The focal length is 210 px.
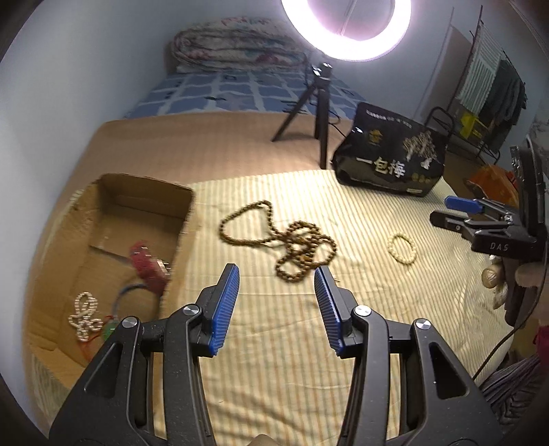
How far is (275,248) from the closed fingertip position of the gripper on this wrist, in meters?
0.136

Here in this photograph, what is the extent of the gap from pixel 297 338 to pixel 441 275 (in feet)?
0.890

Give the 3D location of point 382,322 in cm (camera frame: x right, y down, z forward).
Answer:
(4.0, 4.0, 6.5)

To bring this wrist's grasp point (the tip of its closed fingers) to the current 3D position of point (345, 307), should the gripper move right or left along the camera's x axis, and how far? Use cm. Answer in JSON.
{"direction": "right", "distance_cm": 2.9}

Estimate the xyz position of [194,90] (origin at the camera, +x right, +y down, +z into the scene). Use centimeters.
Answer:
(-30.3, -47.1, 64.3)

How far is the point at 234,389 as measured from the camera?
156mm

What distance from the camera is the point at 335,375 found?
17.4cm

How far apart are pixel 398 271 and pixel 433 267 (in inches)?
3.49

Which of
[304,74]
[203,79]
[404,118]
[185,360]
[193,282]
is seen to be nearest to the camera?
[185,360]

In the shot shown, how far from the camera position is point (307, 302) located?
0.227 meters

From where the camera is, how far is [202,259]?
0.241 m

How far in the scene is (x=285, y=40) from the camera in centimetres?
77.0

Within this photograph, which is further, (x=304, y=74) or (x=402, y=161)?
(x=304, y=74)

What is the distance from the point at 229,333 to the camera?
19.4 centimetres

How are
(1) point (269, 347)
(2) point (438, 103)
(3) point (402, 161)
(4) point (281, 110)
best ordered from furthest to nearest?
(2) point (438, 103) → (4) point (281, 110) → (3) point (402, 161) → (1) point (269, 347)

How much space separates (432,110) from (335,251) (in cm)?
201.1

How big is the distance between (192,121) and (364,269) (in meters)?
0.472

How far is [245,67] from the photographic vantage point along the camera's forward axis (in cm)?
86.6

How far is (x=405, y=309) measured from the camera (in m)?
0.229

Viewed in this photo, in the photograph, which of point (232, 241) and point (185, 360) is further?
point (232, 241)

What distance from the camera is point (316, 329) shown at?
0.207 metres

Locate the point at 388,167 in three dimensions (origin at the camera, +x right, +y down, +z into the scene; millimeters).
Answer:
(205, -89, 339)

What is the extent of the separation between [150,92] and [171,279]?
33.59 inches

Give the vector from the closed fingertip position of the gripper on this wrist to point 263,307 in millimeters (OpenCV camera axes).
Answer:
(-13, 65, 86)

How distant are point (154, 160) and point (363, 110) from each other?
380mm

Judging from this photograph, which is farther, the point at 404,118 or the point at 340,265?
the point at 404,118

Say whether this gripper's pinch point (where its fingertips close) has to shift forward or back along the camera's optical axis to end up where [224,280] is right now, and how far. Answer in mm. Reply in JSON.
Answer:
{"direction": "back", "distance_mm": 28}
